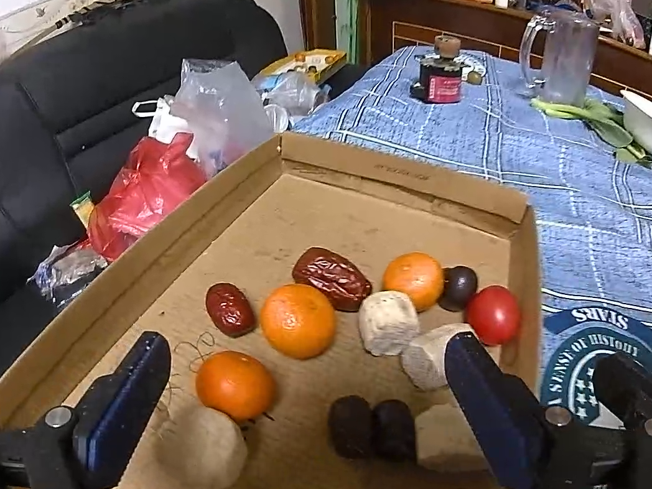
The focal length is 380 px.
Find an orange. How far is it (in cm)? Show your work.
Location: (297, 314)
Endpoints: (267, 297), (329, 344)
Span in pixels = sqrt((329 - 267)^2 + (344 - 297)^2) = 78 px
Actual span ≈ 3.6 cm
Distance from the camera = focal length * actual span / span in pixels = 380 * 3.6 / 78 = 17.5 cm
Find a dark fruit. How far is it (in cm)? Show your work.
Location: (460, 280)
Endpoints: (454, 311), (463, 265)
Span in pixels = sqrt((463 - 454)^2 + (311 - 265)^2) = 47 px
Actual span ≈ 2.6 cm
Distance from the camera = focal length * actual span / span in pixels = 380 * 2.6 / 47 = 21.0 cm
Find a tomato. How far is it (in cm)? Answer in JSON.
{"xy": [491, 311], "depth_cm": 18.1}
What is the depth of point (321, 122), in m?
0.385
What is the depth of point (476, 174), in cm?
32.4
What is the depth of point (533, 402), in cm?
7.1
